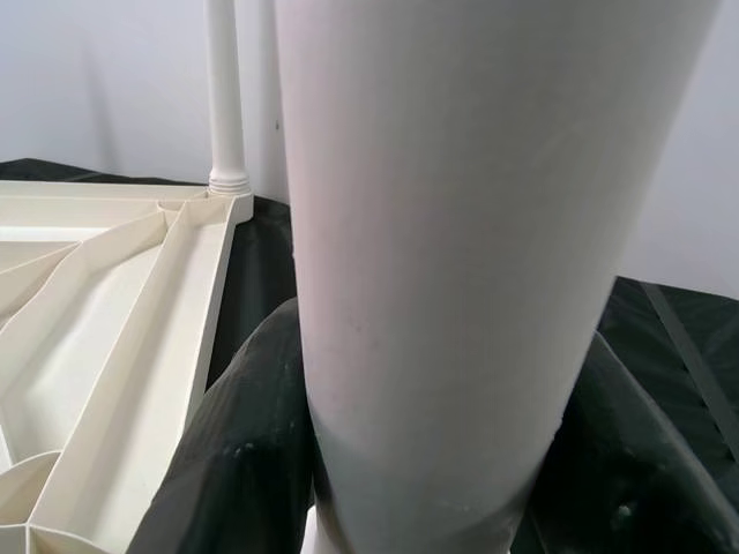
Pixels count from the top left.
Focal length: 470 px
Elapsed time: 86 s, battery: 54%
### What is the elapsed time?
86 s

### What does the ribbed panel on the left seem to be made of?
Plastic

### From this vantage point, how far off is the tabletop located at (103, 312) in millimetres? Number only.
376

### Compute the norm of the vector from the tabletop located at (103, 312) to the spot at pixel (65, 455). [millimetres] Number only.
177

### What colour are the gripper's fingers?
Black

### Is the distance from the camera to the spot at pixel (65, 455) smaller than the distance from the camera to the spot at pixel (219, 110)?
Yes.

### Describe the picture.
A gripper's dark fingers hold a large pale cylinder upright, with an off-white ribbed panel and attached post to the left, dark sheeting below and a pale wall behind.

